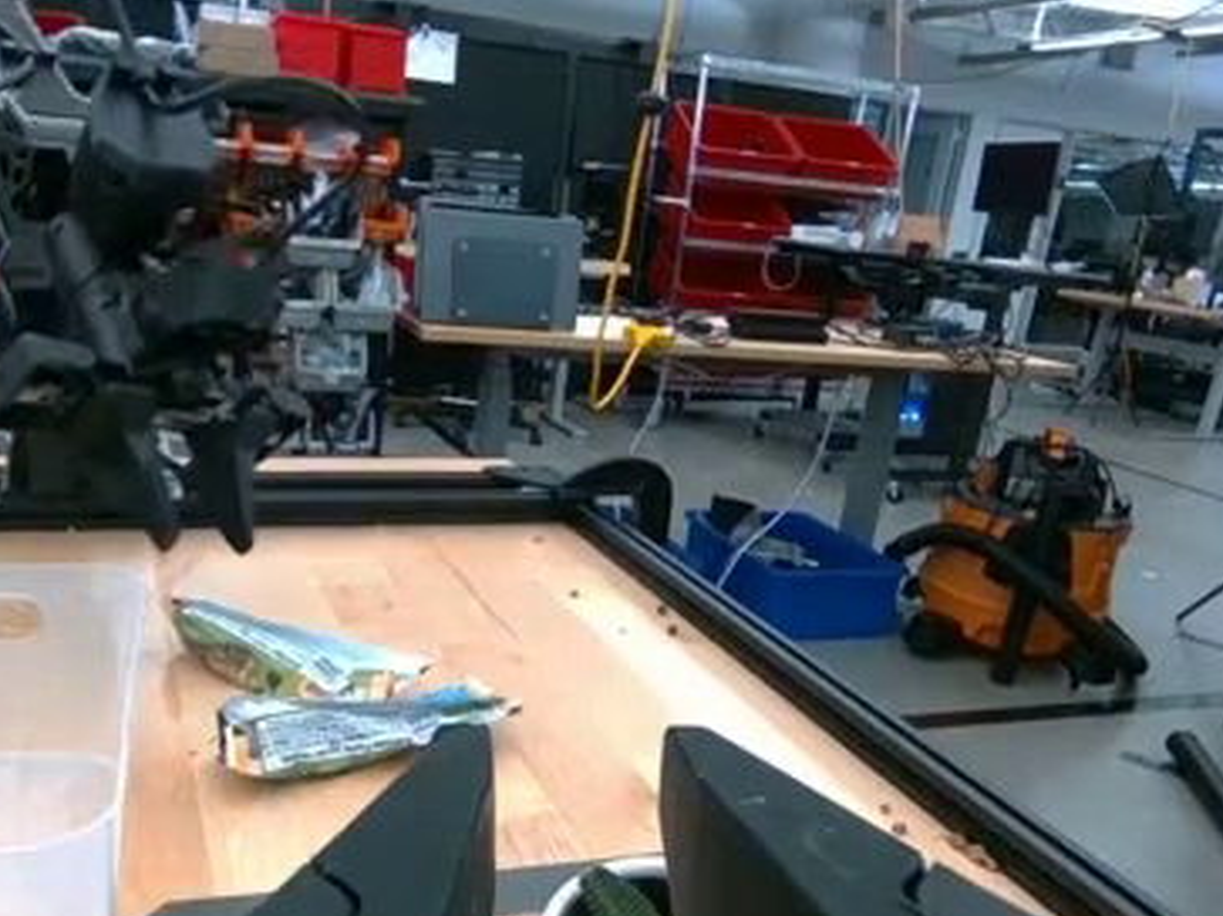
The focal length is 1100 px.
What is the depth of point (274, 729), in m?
0.45
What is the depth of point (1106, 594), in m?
2.71
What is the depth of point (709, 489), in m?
3.59
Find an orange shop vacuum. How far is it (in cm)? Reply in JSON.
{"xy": [1025, 540], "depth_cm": 263.3}
